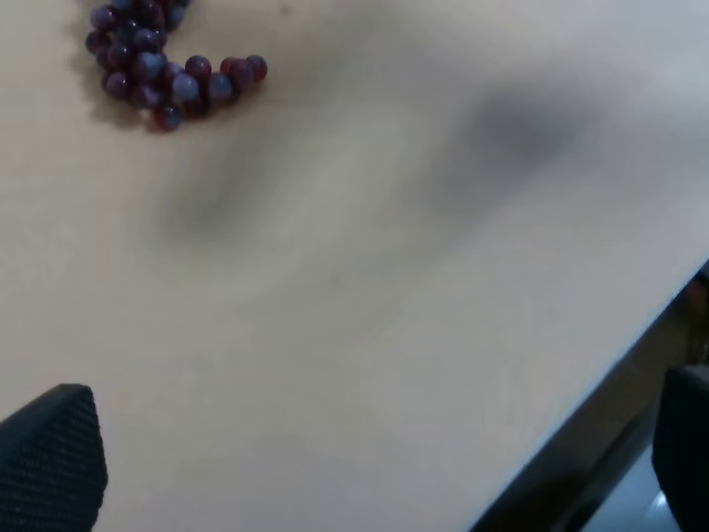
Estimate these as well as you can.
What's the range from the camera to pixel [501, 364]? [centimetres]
About 42 centimetres.
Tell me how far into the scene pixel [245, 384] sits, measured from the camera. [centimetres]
It's about 41 centimetres away.
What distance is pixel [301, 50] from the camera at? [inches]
21 inches.
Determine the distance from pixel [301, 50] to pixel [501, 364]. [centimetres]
approx 30 centimetres
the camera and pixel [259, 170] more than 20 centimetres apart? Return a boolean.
true
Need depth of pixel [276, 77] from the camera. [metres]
The depth is 0.53 metres.
